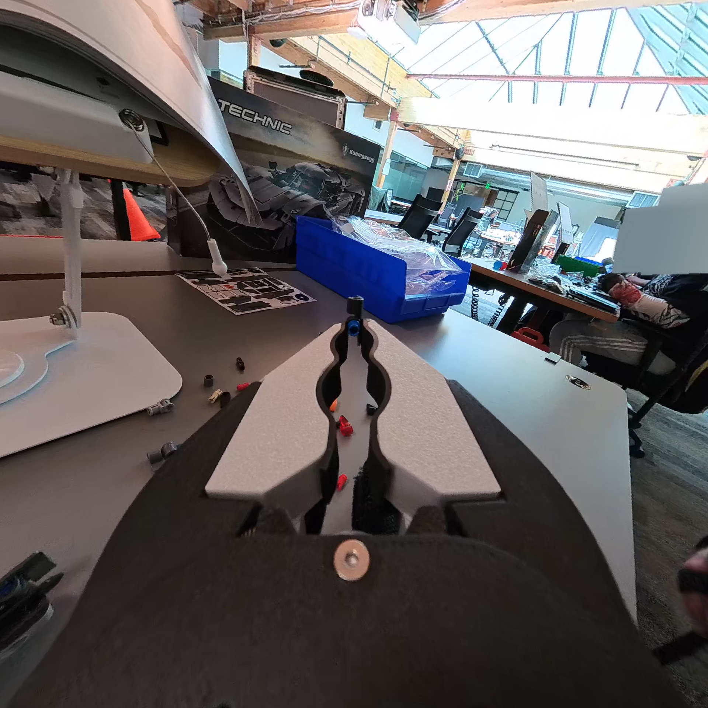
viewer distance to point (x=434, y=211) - 2.380 m
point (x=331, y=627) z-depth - 0.042 m
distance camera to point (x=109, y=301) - 0.335 m
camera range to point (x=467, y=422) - 0.080 m
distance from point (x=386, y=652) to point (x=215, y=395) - 0.232 m
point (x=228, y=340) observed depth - 0.324 m
